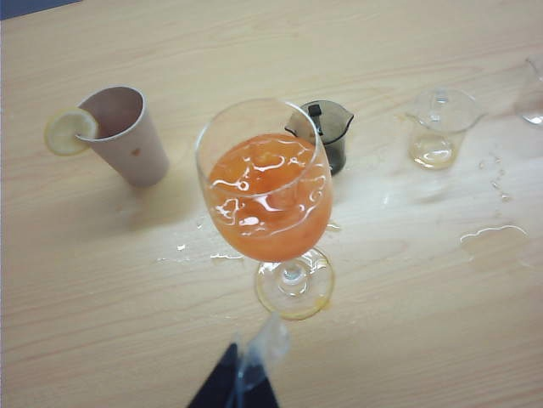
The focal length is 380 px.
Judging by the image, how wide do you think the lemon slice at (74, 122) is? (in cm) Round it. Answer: 5 cm
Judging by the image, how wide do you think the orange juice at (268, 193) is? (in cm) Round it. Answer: 7 cm
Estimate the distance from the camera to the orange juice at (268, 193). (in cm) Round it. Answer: 20 cm
